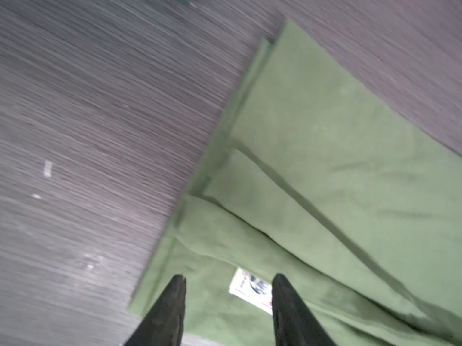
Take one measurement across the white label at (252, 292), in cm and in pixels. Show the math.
Physical size: about 1.9 cm
Opposite edges: (248, 302), (260, 279)
Size in the image = sqrt((260 - 248)^2 + (302 - 279)^2) = 26 px
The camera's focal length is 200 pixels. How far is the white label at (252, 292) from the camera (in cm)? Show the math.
Depth = focal length * physical size / size in the image = 200 * 1.9 / 26 = 14.6 cm
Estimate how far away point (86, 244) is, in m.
0.136
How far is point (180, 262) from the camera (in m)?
0.148
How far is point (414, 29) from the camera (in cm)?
18.2
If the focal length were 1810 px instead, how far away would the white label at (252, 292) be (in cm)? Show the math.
Depth = focal length * physical size / size in the image = 1810 * 1.9 / 26 = 132.3 cm
